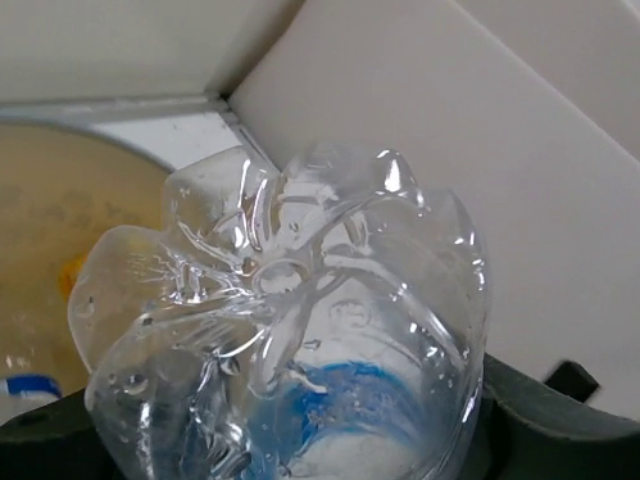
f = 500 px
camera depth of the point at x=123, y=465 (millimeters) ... 74
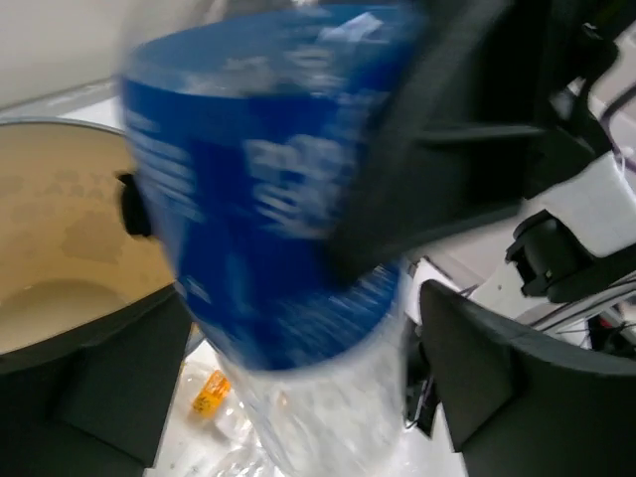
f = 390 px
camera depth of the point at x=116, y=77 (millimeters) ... 761
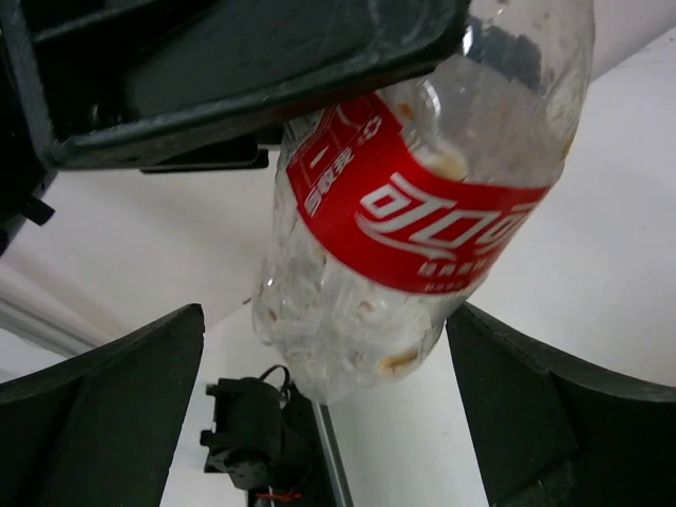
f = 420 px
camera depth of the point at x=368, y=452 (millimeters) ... 441
